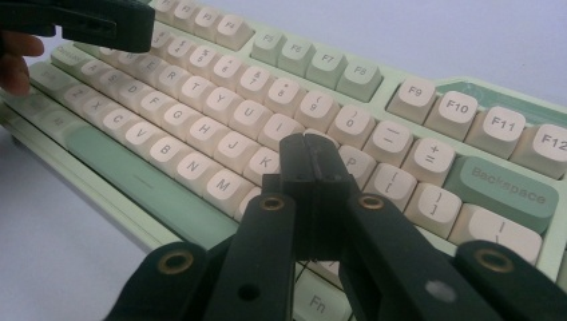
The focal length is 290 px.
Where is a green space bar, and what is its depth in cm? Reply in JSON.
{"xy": [187, 216], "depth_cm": 12.6}
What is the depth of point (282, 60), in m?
0.16
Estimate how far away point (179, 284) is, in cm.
4.6
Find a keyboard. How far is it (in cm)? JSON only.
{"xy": [158, 125], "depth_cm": 15.7}
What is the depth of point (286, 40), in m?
0.17
